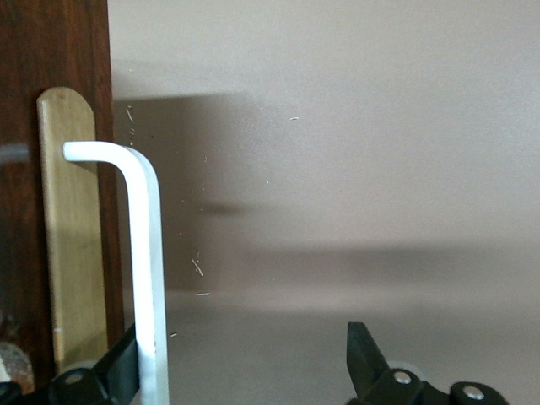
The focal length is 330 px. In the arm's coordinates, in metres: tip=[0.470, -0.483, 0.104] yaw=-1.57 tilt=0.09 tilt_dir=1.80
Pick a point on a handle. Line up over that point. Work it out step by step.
Handle: pixel (136, 168)
Where the gripper would land: (272, 265)
Gap right in the picture ~ -0.035 m
Gap up in the picture ~ 0.081 m
Picture right, in the arm's axes = (cos(yaw), sin(yaw)) = (cos(-1.57), sin(-1.57)) = (0.001, -1.000)
Picture up, in the arm's axes = (-sin(yaw), cos(yaw)) = (1.000, 0.001)
Move = gap right * picture right + gap up * picture up = -0.035 * (0.001, -1.000) + 0.081 * (1.000, 0.001) = (0.081, 0.035) m
New position = tip + move = (0.470, -0.483) + (0.081, 0.035) = (0.551, -0.448) m
Distance to move = sqrt(0.081**2 + 0.035**2) = 0.088 m
Lined up before moving (within 0.02 m)? 0.088 >= 0.02, so no
